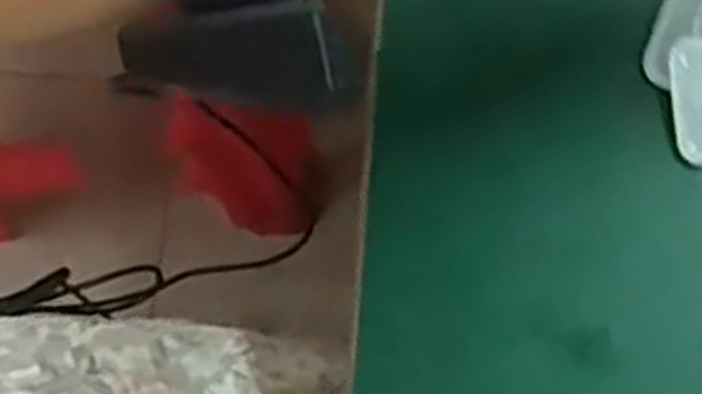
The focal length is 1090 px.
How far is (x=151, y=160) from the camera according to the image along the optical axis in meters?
0.975

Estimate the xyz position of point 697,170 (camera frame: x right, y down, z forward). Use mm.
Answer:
(116, -9, 358)

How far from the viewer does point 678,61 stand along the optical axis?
0.366 meters

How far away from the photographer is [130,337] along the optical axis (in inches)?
18.59

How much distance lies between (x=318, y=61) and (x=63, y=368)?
20.2cm

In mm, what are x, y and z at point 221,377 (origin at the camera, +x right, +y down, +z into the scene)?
(-52, 74, 452)

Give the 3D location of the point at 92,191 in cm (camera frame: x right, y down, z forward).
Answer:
(-22.2, -0.3, 99.2)

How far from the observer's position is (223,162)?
962 mm

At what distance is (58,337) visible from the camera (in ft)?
1.544

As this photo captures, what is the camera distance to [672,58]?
14.44 inches

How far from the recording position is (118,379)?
0.461 metres

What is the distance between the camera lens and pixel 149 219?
3.254 feet

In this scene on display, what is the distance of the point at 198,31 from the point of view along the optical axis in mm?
334
